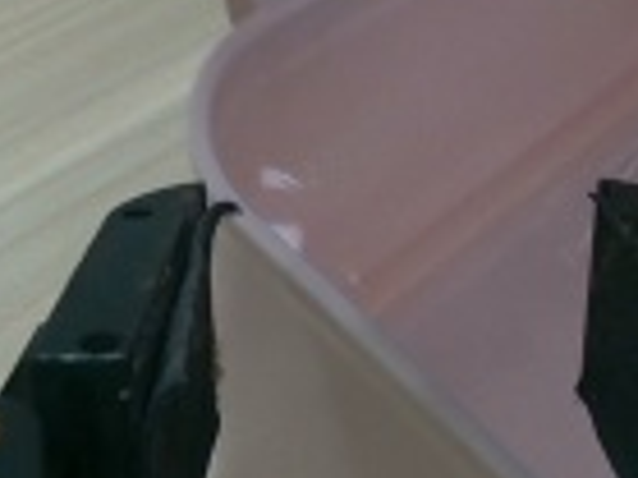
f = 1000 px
- How far does the camera sit from point (626, 305)?
A. 5 centimeters B. 9 centimeters
- B.
- Camera-to-point (383, 425) range?
A. 11 centimeters B. 5 centimeters
- A.
- Between point (20, 39) and point (548, 52), what's closest to the camera?
A. point (20, 39) B. point (548, 52)
- B.
